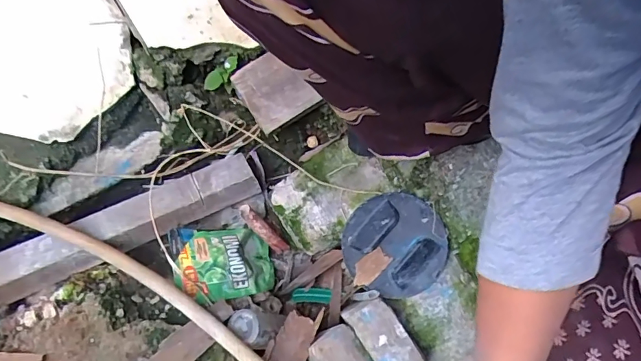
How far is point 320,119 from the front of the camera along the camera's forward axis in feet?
2.086

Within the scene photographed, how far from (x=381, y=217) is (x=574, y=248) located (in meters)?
0.304

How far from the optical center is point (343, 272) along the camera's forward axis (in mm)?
717

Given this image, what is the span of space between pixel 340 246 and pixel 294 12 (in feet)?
1.435

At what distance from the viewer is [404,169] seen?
62.4cm

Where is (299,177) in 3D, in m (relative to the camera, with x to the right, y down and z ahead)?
(-0.029, -0.004, 0.623)

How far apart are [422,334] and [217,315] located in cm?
26.9

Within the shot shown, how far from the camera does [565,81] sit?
0.268 m

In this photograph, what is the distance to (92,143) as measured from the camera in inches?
23.86

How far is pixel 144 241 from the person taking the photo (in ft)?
1.982

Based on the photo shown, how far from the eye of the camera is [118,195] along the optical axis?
0.644m

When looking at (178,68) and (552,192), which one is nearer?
(552,192)

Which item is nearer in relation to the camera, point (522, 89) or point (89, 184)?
point (522, 89)

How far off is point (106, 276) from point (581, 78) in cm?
57.5

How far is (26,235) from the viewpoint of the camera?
61.1cm

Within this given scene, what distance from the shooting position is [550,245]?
1.051 ft

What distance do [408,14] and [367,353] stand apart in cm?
44.9

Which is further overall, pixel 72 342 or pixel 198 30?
pixel 198 30

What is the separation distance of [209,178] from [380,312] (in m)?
0.290

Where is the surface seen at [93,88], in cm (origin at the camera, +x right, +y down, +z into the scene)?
(-29.2, -11.8, 57.9)

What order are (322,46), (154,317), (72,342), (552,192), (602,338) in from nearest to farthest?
(322,46) < (552,192) < (602,338) < (72,342) < (154,317)

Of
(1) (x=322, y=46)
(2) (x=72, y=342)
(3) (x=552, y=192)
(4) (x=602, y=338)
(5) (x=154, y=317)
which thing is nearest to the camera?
(1) (x=322, y=46)

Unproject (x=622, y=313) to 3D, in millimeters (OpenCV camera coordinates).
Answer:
(259, 114, 389)
